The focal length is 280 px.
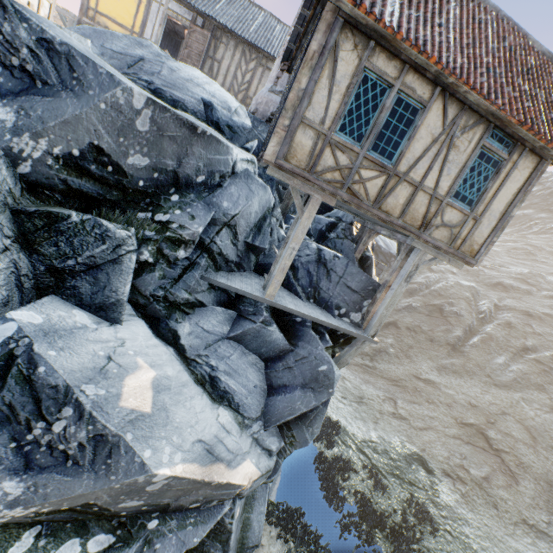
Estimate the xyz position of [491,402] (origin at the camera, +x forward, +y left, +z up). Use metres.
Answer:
(18.48, -14.35, -8.40)

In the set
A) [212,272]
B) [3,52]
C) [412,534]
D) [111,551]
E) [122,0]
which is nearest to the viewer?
[3,52]

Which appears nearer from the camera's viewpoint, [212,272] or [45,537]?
[45,537]

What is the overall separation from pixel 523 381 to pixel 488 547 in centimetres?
1445

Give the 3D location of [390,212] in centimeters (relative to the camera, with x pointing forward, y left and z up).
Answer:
(671, -278, 156)

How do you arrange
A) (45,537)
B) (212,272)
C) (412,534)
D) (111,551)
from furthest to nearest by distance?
(412,534) > (212,272) > (111,551) > (45,537)

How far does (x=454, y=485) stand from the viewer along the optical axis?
12.8m

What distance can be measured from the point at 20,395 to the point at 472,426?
21.0m

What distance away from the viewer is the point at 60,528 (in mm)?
4566

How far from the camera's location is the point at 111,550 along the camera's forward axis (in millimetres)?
4809

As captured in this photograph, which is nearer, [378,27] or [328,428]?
[378,27]

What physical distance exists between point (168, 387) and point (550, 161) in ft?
33.6

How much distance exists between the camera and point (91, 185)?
4.88 metres

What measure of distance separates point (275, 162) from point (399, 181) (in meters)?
2.94

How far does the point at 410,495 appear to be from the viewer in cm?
1187

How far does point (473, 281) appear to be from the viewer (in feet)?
115

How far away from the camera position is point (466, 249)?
729cm

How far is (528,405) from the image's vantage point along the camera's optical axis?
18.8m

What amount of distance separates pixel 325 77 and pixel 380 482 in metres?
14.7

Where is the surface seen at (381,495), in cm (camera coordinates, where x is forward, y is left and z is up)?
(1159, -440, -918)

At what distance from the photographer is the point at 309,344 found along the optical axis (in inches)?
306

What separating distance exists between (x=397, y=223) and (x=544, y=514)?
16468 millimetres

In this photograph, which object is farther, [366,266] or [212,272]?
[366,266]
